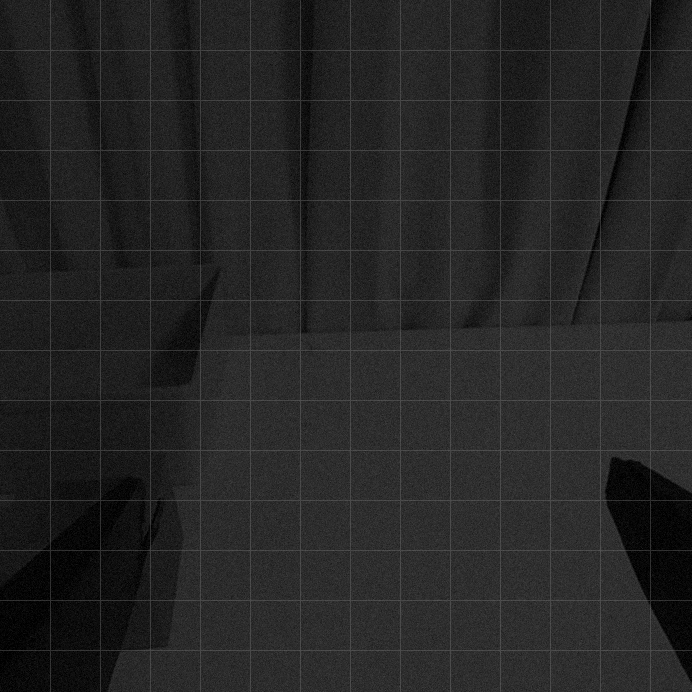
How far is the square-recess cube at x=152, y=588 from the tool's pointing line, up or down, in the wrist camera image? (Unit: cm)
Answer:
21.1 down
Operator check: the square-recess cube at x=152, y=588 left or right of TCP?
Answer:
left
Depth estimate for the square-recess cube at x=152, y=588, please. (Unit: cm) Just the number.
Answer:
32.6
